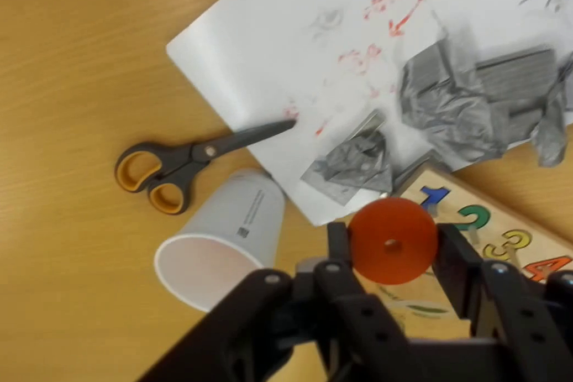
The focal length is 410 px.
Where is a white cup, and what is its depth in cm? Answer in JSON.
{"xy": [245, 219], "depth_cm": 30.2}
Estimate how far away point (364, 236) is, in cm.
16.8
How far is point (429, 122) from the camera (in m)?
0.30
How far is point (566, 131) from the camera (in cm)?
29.4
